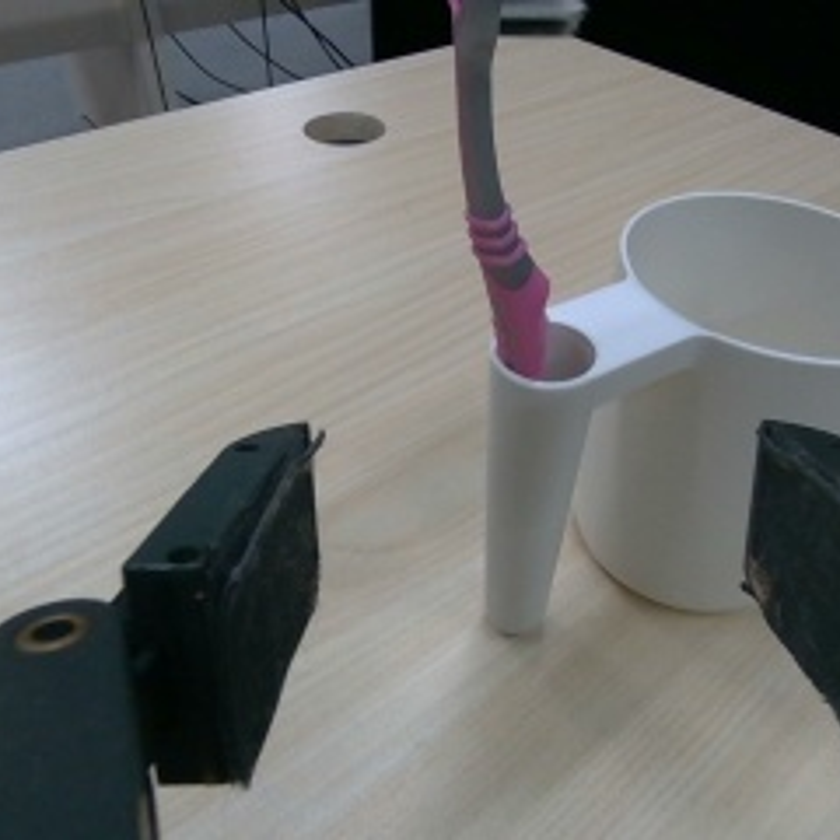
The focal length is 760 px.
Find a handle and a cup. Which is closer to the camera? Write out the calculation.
Handle: at (621, 341), depth ≈ 15.3 cm
Cup: at (771, 316), depth ≈ 22.0 cm
Compare the depths: 15.3 < 22.0
Closer: handle
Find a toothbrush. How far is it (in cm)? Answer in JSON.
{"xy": [516, 274], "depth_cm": 13.2}
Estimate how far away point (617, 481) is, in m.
0.20
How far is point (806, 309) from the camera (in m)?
0.21
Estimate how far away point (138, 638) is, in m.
0.07
